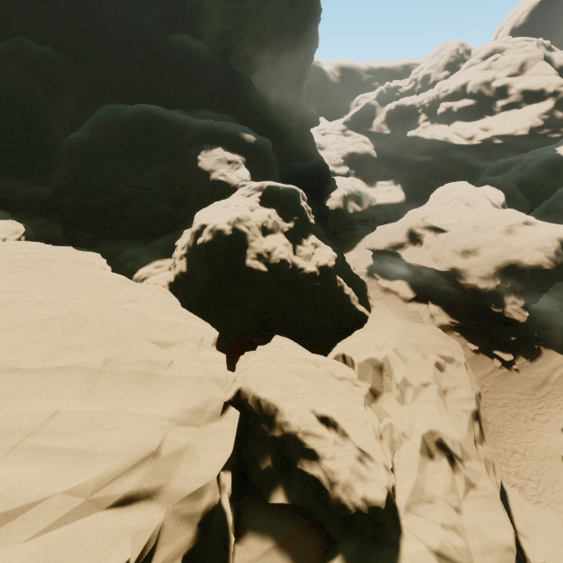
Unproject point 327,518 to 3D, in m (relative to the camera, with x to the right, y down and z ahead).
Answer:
(1.29, 6.62, 7.86)

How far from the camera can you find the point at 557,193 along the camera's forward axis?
129 feet

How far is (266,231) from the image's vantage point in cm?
1495

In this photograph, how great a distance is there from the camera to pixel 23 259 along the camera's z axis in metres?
9.38

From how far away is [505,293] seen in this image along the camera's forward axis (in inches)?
826

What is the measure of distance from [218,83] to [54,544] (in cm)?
3522

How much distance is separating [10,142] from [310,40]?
33.2 metres

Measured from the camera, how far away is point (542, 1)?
212 feet

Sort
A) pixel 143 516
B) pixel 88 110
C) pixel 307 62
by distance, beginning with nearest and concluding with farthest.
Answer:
pixel 143 516
pixel 88 110
pixel 307 62

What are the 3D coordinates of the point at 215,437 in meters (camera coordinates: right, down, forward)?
(-1.64, 3.90, 7.02)

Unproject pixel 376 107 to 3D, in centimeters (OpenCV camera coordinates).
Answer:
(1846, -3391, 5494)

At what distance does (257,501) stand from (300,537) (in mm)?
1467

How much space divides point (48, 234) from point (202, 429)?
1722 cm

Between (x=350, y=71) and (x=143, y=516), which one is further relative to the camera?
(x=350, y=71)

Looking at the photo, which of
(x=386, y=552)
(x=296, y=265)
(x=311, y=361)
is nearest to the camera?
(x=386, y=552)

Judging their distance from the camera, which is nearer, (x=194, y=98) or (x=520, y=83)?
(x=194, y=98)

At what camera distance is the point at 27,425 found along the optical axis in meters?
5.61

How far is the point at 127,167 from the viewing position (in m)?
20.5

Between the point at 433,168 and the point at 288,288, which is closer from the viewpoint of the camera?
the point at 288,288

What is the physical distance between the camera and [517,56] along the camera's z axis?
38.7 metres

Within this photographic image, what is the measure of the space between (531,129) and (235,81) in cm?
3406

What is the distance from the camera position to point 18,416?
570 centimetres

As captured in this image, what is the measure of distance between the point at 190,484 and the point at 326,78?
279 feet
